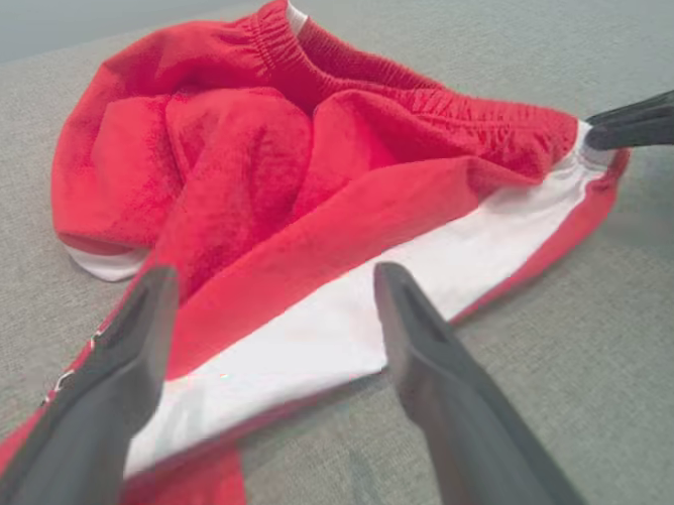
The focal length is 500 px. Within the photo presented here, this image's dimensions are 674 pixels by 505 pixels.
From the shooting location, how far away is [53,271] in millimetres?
198

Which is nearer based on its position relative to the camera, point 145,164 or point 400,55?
point 145,164

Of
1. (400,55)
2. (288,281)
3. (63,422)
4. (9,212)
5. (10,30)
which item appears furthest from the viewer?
(10,30)

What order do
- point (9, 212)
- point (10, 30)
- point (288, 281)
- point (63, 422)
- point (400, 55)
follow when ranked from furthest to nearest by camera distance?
point (10, 30), point (400, 55), point (9, 212), point (288, 281), point (63, 422)

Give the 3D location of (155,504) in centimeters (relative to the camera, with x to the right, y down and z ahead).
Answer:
(-5.5, 7.7, 15.3)

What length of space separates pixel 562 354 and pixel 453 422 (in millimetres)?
159

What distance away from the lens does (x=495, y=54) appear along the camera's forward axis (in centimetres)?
35.4

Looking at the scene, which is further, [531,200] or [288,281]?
[531,200]

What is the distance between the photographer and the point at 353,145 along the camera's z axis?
0.208m

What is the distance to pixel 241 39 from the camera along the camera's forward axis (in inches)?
7.96

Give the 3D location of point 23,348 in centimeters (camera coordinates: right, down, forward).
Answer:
(-11.6, 3.6, 17.6)

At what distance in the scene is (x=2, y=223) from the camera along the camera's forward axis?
212 mm

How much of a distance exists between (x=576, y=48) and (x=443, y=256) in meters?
0.263

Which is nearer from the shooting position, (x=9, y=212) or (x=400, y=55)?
(x=9, y=212)

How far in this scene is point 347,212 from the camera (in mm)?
187

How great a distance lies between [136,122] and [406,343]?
0.521ft

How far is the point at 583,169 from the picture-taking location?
0.232 m

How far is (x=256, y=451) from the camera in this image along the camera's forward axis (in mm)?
170

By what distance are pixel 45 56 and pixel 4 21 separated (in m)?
0.299

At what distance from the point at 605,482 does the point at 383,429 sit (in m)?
0.079

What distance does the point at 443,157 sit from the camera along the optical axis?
8.40 inches

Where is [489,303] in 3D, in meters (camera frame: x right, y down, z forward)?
(0.062, 0.021, 0.218)

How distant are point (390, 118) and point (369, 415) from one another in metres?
0.118
